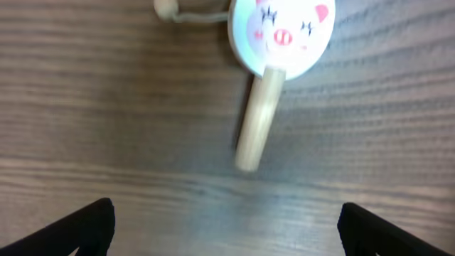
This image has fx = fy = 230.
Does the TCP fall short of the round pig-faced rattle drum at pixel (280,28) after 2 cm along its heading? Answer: yes
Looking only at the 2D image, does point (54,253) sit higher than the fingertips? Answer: no
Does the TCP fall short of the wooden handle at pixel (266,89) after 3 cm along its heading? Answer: yes
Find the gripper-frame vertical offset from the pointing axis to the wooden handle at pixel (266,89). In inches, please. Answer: up 1.5 in
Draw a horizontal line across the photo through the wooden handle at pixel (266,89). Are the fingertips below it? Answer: yes
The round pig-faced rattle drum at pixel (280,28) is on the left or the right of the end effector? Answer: right
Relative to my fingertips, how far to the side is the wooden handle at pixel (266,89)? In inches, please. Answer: right 0.8 in
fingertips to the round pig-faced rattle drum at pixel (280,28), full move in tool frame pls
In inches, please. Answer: right 1.0 in, up 2.6 in, forward 1.8 in
